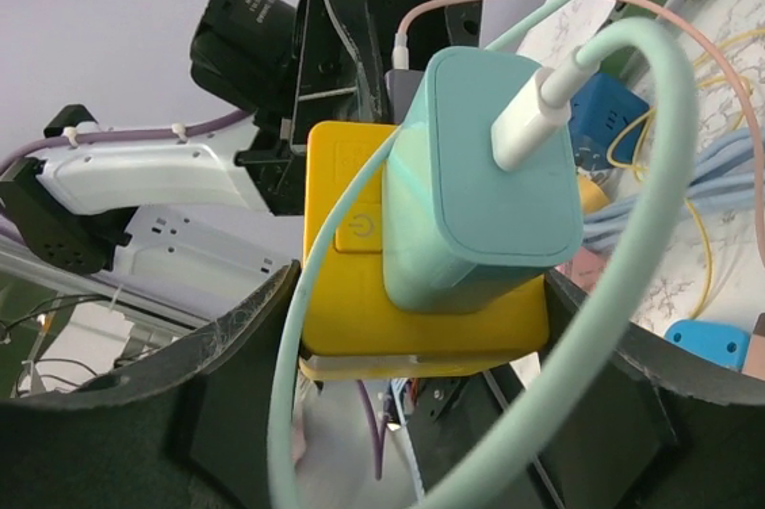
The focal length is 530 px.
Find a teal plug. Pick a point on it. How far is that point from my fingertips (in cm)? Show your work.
Where the fingertips would meet: pixel (424, 278), depth ≈ 14.9 cm
Teal plug: pixel (474, 229), depth ≈ 8.5 cm
Ahead = object depth − fingertip depth = 8.5 − 14.9 = -6.4 cm
Right of the fingertips ≈ 0.9 cm
Down from the fingertips ≈ -1.7 cm
Total distance = √(ahead² + right² + down²) = √((-6.4)² + 0.9² + (-1.7)²) = 6.7 cm
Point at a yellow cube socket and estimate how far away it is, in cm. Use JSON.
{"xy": [356, 337], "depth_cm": 11.4}
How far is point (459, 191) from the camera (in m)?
0.088
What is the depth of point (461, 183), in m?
0.088
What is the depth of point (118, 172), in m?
0.397
